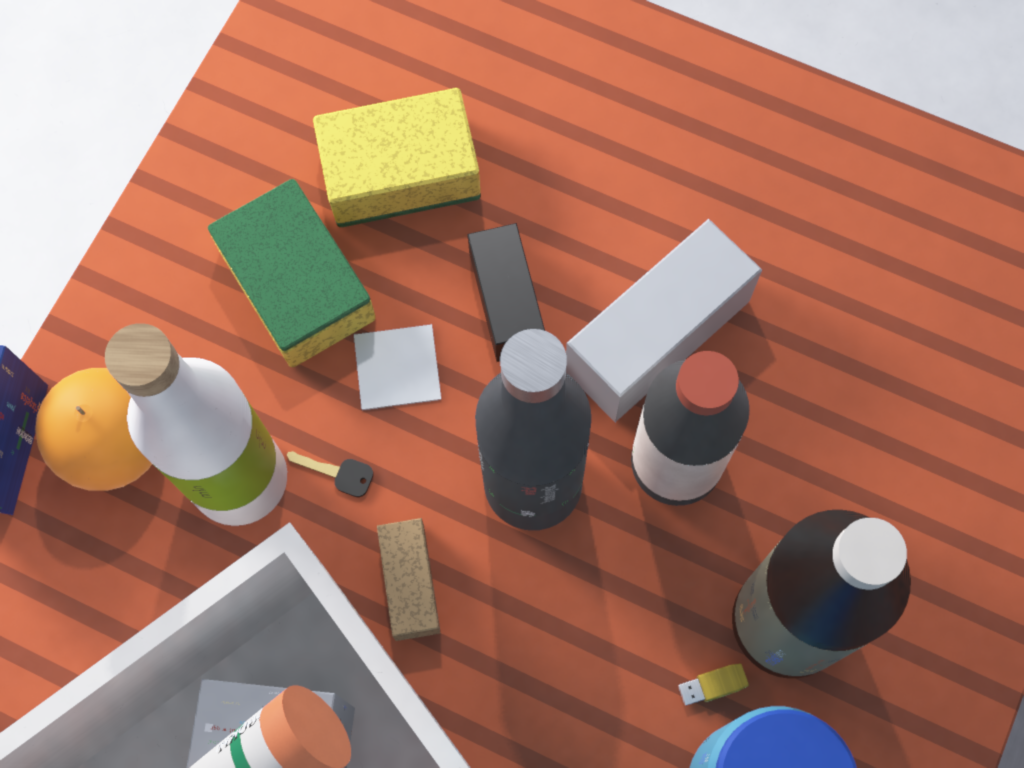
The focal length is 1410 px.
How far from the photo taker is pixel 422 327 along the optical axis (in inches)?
34.92

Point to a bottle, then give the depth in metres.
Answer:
(533, 434), 0.689 metres

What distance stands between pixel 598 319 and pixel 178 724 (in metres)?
0.338

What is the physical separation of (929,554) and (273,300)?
0.422m

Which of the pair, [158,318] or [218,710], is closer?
[218,710]

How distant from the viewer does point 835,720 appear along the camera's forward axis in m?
0.813

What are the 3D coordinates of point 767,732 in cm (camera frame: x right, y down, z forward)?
(12.6, 17.2, 69.5)

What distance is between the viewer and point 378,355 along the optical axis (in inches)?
34.71

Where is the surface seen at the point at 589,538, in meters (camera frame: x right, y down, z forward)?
(0.047, 0.093, 0.847)

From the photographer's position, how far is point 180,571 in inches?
33.24

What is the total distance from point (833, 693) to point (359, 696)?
274 mm

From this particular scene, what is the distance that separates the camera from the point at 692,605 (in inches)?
32.84

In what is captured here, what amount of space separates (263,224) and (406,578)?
236mm

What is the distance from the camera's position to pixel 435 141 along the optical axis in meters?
0.884

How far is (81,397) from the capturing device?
809mm

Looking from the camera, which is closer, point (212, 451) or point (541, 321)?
point (212, 451)

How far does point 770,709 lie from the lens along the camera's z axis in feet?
2.350

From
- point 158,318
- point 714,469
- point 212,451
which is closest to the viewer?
point 212,451
